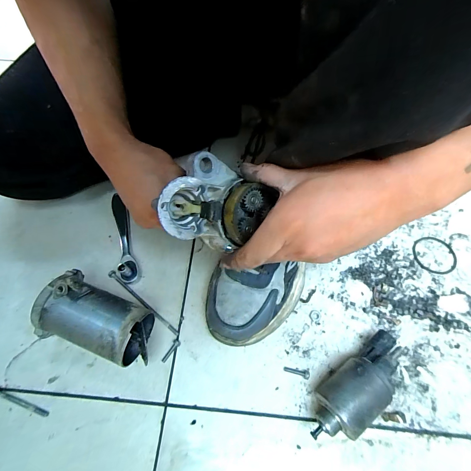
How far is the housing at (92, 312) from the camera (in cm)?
32.2
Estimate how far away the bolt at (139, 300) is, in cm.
36.5
